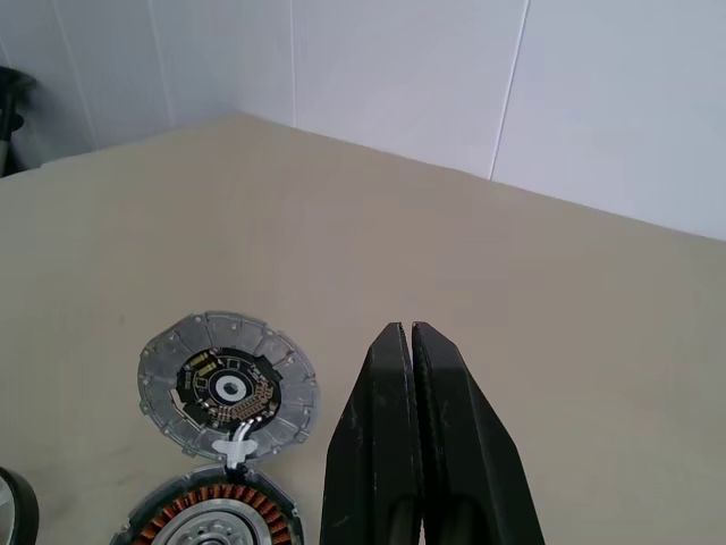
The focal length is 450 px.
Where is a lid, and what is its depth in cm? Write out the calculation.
Position in the image: (228, 386)
Opposite edges: (140, 362), (316, 414)
Size in the image = √((316 - 140)² + (414 - 362)²) = 184 px
Real size ≈ 8.9 cm
Depth = focal length × real size / size in the image = 450 × 8.9 / 184 = 21.8 cm
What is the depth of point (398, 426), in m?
0.068
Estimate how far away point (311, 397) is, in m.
0.222
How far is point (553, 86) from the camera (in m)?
0.500
